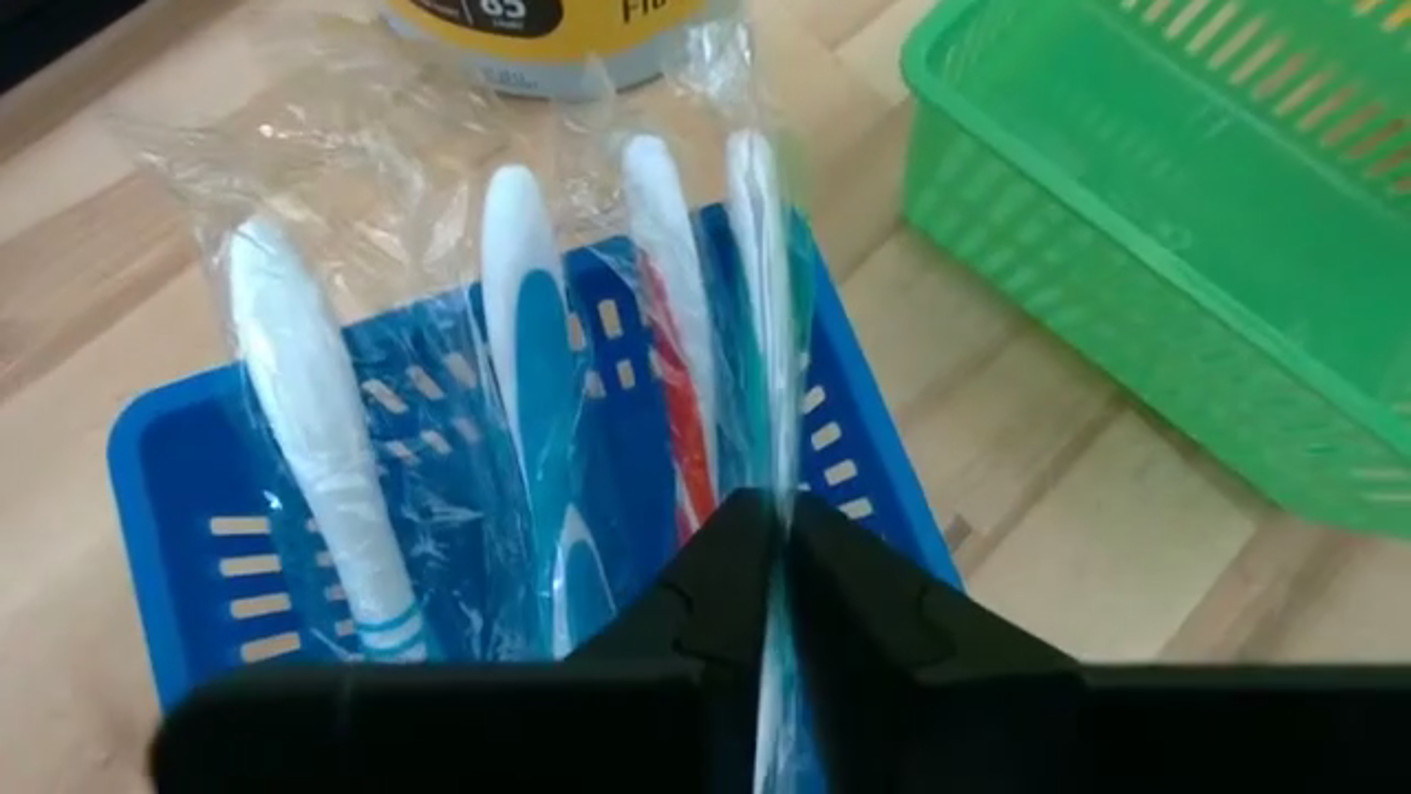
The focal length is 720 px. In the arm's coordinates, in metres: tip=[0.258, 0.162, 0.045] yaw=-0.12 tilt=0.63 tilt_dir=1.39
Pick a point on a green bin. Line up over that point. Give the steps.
Green bin: pixel (1158, 164)
Going straight down, the gripper lands at: (745, 555)
Error right in the image ≈ 0.112 m
Error up in the image ≈ 0.102 m
Image right, in the arm's axes = (cos(yaw), sin(yaw)) = (cos(-0.12), sin(-0.12)) = (0.993, -0.120)
Image up, in the arm's axes = (-sin(yaw), cos(yaw)) = (0.120, 0.993)
Move = error right × image right + error up × image up = 0.112 × (0.993, -0.120) + 0.102 × (0.120, 0.993) = (0.123, 0.088) m
Goal = tip + move = (0.258, 0.162) + (0.123, 0.088) = (0.381, 0.250) m
Distance to move = √(0.123² + 0.088²) = 0.151 m
Lined up before the move (within 0.02 m)? 0.151 ≥ 0.02, so no
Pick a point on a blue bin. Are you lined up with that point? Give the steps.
Blue bin: pixel (217, 594)
Going straight down, the gripper lands at: (745, 555)
Error right in the image ≈ -0.087 m
Error up in the image ≈ -0.010 m
Image right, in the arm's axes = (cos(yaw), sin(yaw)) = (cos(-0.12), sin(-0.12)) = (0.993, -0.120)
Image up, in the arm's axes = (-sin(yaw), cos(yaw)) = (0.120, 0.993)
Move = error right × image right + error up × image up = -0.087 × (0.993, -0.120) + (-0.010) × (0.120, 0.993) = (-0.088, 0.001) m
Goal = tip + move = (0.258, 0.162) + (-0.088, 0.001) = (0.170, 0.163) m
Distance to move = √((-0.088)² + 0.001²) = 0.088 m
Lined up (within 0.02 m)? 0.088 ≥ 0.02, so no
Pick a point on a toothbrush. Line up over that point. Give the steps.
Toothbrush: pixel (287, 329)
Going straight down, the gripper lands at: (745, 555)
Error right in the image ≈ -0.072 m
Error up in the image ≈ 0.027 m
Image right, in the arm's axes = (cos(yaw), sin(yaw)) = (cos(-0.12), sin(-0.12)) = (0.993, -0.120)
Image up, in the arm's axes = (-sin(yaw), cos(yaw)) = (0.120, 0.993)
Move = error right × image right + error up × image up = -0.072 × (0.993, -0.120) + 0.027 × (0.120, 0.993) = (-0.068, 0.035) m
Goal = tip + move = (0.258, 0.162) + (-0.068, 0.035) = (0.190, 0.197) m
Distance to move = √((-0.068)² + 0.035²) = 0.076 m
Lined up before the move (within 0.02 m)? 0.076 ≥ 0.02, so no
